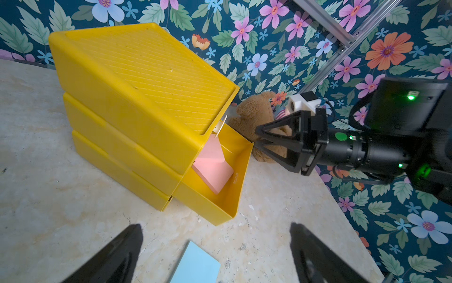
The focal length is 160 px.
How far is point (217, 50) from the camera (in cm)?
54.0
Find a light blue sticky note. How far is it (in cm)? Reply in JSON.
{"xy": [198, 267], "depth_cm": 29.7}
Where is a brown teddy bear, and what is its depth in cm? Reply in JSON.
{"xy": [255, 111], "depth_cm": 53.1}
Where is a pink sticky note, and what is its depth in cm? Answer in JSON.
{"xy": [214, 172], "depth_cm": 33.7}
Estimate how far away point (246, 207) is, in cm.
43.8
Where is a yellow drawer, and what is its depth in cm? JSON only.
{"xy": [98, 157], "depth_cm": 28.5}
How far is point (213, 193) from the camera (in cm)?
31.6
